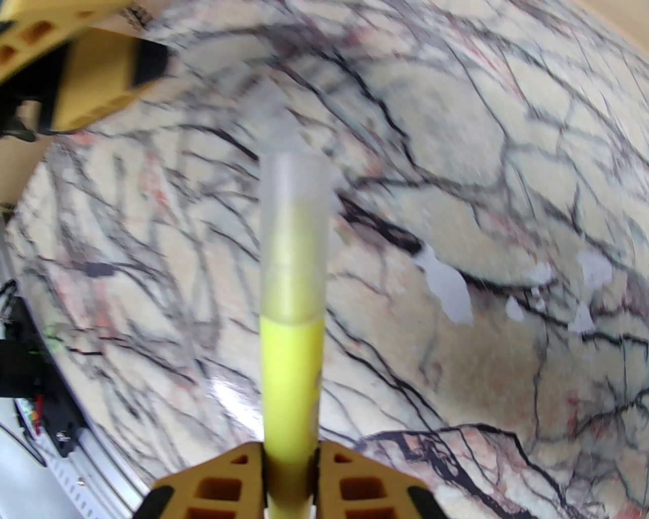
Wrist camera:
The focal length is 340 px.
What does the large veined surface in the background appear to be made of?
It appears to be made of marble or a similar stone.

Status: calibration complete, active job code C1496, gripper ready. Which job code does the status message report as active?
The active job code is C1496.

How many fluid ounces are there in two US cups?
16 US fluid ounces

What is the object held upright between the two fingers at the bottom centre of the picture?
A yellow marker or highlighter

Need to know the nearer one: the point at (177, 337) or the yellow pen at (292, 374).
The yellow pen at (292, 374)

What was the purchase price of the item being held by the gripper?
The photo cannot show that

